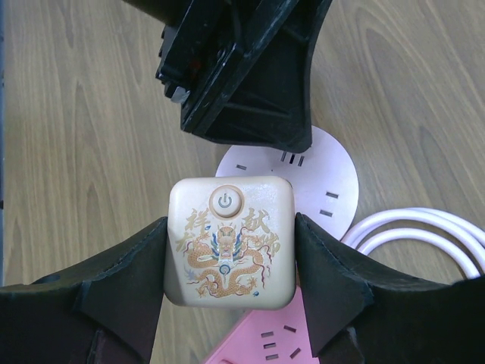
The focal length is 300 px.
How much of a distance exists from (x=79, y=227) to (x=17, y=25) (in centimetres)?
29.3

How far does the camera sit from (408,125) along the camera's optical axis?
21.9 centimetres

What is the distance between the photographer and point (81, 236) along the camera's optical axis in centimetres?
27.5

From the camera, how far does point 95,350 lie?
73 mm

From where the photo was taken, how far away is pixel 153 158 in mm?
273

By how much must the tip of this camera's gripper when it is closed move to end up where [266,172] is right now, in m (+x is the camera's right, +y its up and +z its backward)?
(0.021, 0.028, -0.063)

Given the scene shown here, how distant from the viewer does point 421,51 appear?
0.229 meters

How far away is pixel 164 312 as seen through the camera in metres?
0.236

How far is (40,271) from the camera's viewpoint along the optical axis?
0.278 m

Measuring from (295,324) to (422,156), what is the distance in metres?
0.146

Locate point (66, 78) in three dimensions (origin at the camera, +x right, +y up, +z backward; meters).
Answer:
(-0.198, 0.117, -0.330)

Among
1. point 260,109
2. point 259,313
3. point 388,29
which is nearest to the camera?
point 260,109

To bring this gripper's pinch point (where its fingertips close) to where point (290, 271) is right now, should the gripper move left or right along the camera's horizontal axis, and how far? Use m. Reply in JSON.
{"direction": "right", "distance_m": 0.024}

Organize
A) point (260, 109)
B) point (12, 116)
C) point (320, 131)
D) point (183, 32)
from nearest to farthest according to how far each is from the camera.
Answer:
point (183, 32) → point (260, 109) → point (320, 131) → point (12, 116)

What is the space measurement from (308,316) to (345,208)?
100 millimetres

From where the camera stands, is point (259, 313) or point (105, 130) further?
point (105, 130)

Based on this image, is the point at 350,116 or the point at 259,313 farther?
the point at 350,116

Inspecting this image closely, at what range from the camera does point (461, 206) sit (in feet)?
0.649

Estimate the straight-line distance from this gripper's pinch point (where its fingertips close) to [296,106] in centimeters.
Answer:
6.8

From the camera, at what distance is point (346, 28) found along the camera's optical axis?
0.824 feet

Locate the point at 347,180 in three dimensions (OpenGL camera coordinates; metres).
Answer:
(0.070, 0.003, -0.203)

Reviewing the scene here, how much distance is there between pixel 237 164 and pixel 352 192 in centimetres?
8.2

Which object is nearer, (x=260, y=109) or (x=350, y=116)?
(x=260, y=109)

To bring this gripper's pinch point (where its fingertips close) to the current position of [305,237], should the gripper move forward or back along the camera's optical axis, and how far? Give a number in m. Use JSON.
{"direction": "back", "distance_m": 0.028}

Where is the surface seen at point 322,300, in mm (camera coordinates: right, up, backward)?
(25, -38, -97)

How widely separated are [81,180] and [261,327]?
220 mm
